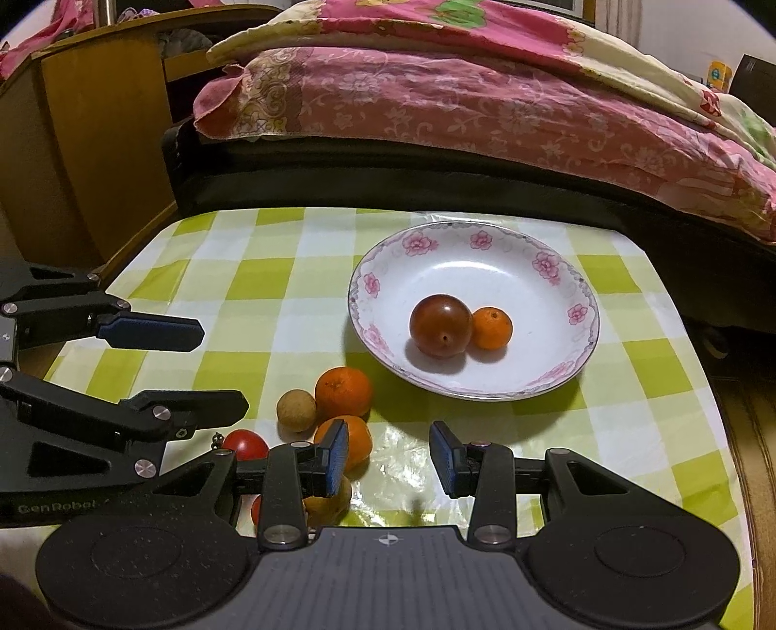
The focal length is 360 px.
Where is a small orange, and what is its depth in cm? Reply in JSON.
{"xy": [493, 328], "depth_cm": 22.7}
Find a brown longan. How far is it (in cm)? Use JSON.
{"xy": [296, 411], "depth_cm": 20.3}
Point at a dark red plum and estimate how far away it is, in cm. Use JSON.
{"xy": [440, 326], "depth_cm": 21.6}
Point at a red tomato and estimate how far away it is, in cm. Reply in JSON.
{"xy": [245, 445], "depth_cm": 17.9}
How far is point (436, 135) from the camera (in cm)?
31.4
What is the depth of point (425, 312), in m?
0.221
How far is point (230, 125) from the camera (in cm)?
32.4
